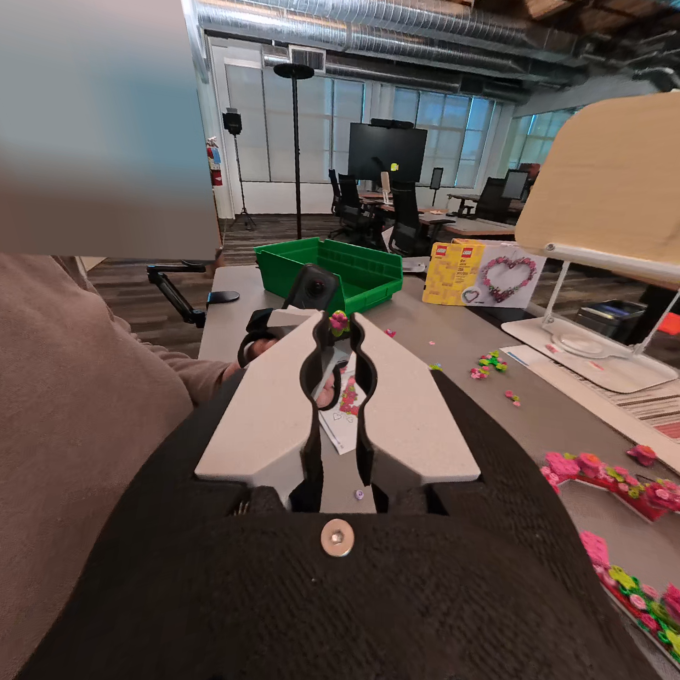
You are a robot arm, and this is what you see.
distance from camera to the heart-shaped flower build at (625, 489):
27.1 cm.
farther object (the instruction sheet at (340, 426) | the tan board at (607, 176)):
The tan board.
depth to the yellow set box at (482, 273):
63.2 cm.
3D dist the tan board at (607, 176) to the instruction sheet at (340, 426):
55.4 cm.
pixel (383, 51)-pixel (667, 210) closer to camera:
Pixel (667, 210).
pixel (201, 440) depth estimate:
7.2 cm.
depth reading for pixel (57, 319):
18.7 cm.
